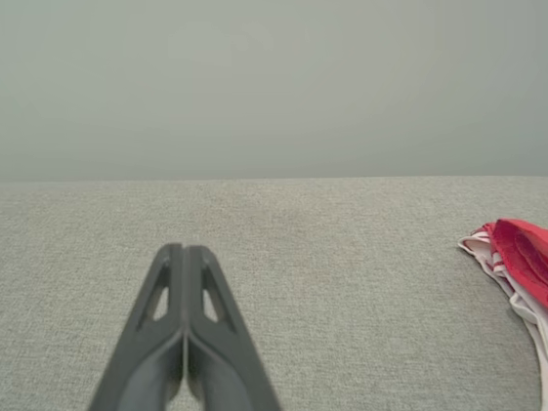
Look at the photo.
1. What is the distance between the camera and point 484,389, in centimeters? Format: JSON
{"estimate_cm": 26.8}
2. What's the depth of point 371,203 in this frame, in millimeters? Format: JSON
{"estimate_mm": 449}
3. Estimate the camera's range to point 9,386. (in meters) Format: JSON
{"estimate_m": 0.238}
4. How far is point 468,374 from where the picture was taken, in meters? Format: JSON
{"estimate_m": 0.275}
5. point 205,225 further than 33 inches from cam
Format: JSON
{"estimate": false}
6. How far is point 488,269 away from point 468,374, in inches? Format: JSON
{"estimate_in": 3.9}
